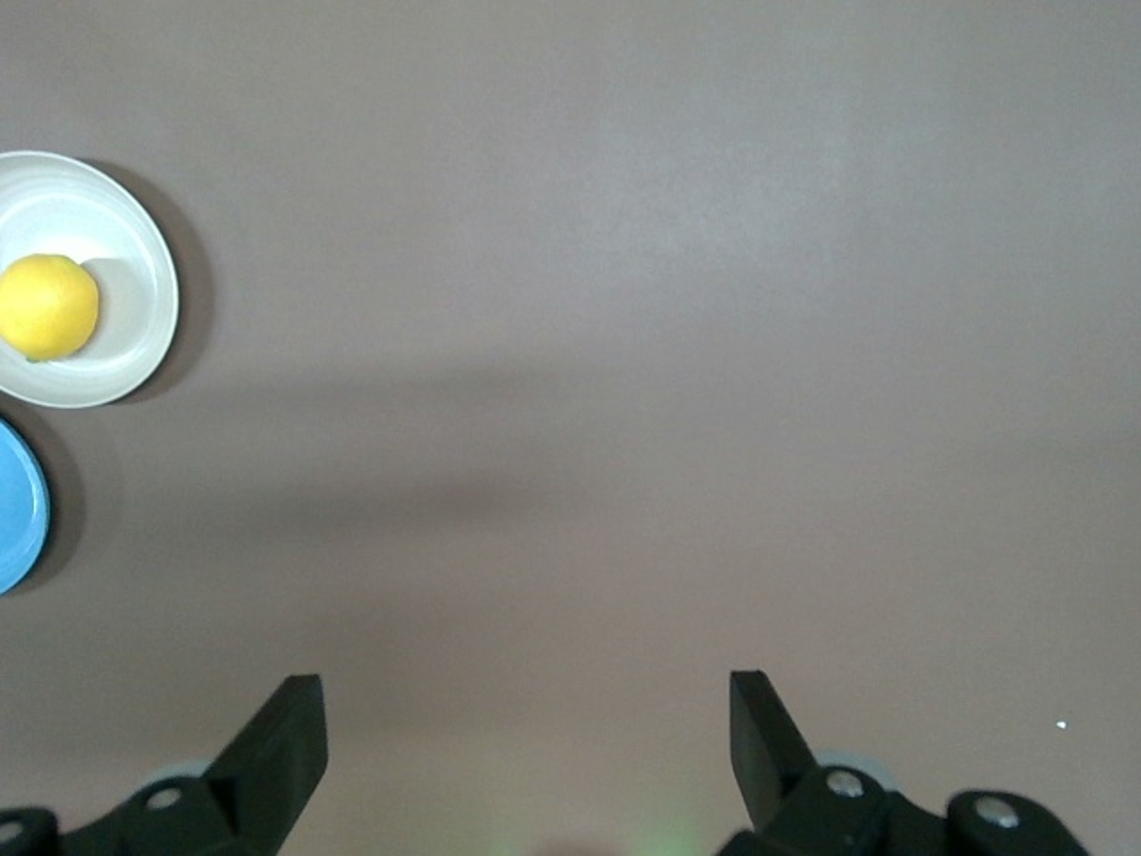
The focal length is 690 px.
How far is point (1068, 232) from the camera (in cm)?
55.2
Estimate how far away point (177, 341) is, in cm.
57.3
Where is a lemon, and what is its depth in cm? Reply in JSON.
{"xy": [47, 305], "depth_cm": 51.0}
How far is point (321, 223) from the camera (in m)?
0.554
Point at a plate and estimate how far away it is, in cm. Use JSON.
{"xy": [125, 348], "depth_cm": 56.4}
